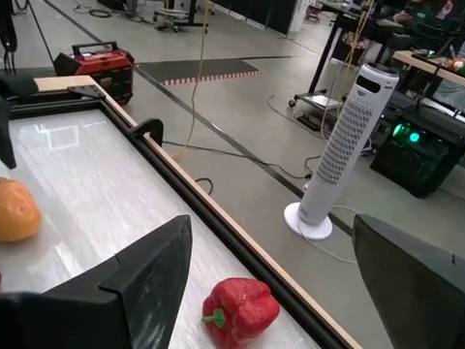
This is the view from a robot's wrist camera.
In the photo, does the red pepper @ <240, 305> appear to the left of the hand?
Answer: yes
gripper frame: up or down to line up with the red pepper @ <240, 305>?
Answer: down
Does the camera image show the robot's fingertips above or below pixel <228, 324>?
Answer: above
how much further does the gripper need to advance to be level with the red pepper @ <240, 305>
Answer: 16.9 centimetres
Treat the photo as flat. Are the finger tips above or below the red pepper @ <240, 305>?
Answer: above
